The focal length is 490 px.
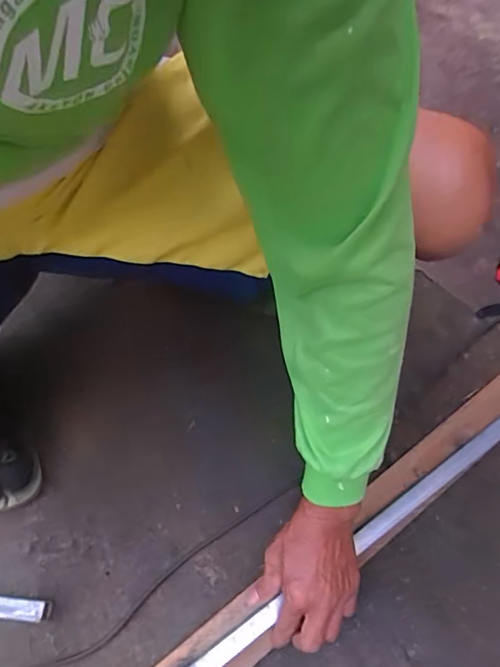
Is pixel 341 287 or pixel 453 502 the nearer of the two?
pixel 341 287

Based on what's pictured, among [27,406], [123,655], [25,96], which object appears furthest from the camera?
[27,406]

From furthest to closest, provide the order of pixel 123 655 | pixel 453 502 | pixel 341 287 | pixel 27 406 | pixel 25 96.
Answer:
pixel 27 406 > pixel 453 502 > pixel 123 655 > pixel 341 287 > pixel 25 96

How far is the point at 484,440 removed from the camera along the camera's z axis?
560 millimetres

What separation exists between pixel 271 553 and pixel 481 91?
3.149 ft

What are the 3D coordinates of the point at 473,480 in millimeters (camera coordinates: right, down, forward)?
(278, 183, 577)

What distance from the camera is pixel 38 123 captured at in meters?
0.30

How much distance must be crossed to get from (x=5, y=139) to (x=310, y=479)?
33.8cm

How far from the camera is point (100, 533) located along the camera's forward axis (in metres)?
0.56

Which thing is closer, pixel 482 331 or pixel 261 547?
pixel 261 547

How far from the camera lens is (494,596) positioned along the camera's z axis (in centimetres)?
49.6

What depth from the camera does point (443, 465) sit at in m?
0.55

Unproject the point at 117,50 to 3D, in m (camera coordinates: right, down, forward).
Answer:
(-0.058, -0.125, 0.245)

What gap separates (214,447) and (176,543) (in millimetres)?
121

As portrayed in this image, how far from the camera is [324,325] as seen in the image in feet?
1.18

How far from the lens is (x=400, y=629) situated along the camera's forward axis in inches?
19.39

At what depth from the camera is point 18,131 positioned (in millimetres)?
305

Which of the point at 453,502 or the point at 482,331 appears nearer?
the point at 453,502

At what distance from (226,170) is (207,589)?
42.5 centimetres

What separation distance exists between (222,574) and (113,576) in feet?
0.40

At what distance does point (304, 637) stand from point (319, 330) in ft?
0.97

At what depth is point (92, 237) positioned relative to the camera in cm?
46.0

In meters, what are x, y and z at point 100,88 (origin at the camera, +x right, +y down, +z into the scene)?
(-0.072, -0.119, 0.266)
